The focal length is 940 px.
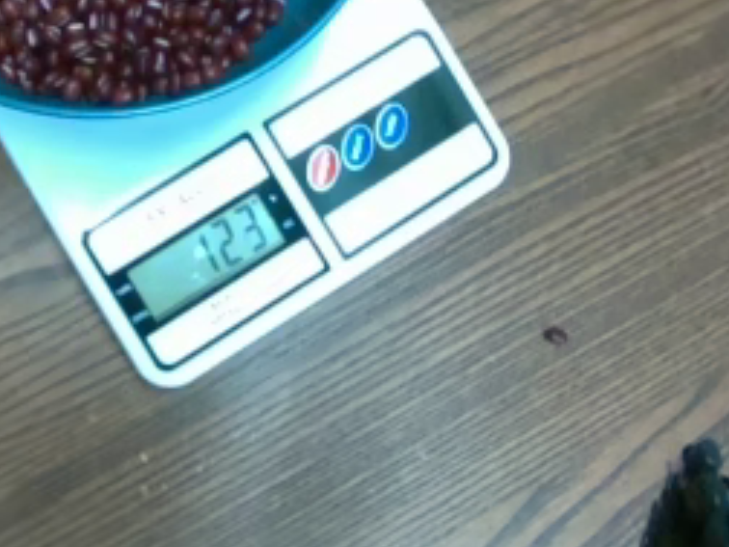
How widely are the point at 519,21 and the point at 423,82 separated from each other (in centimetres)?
5.7

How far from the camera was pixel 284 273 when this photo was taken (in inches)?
12.79

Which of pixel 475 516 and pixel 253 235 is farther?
pixel 475 516

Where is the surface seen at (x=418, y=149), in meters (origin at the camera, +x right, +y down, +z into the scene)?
(0.018, -0.044, 0.335)

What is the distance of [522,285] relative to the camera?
35.9 centimetres

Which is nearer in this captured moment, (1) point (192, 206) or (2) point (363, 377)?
(1) point (192, 206)

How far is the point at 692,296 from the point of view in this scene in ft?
1.221

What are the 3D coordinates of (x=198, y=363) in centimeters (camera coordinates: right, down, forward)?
(-5.7, 3.0, 31.8)

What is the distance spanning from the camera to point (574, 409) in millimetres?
360

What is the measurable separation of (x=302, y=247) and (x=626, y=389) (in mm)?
131

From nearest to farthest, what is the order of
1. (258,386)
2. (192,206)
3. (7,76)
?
1. (7,76)
2. (192,206)
3. (258,386)

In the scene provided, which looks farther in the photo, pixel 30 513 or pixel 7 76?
pixel 30 513

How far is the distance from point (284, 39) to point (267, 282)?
86 millimetres

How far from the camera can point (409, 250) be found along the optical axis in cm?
35.1

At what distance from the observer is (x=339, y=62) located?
1.069ft

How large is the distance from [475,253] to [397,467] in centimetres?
8.2

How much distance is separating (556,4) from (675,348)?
5.35 inches

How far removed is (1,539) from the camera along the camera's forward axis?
1.035 feet

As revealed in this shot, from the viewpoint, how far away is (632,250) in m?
0.368

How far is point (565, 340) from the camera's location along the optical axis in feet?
1.185

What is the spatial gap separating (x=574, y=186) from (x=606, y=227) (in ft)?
0.062

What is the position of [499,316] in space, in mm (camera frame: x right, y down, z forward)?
(47, 15, 356)

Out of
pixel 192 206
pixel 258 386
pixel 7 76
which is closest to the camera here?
pixel 7 76
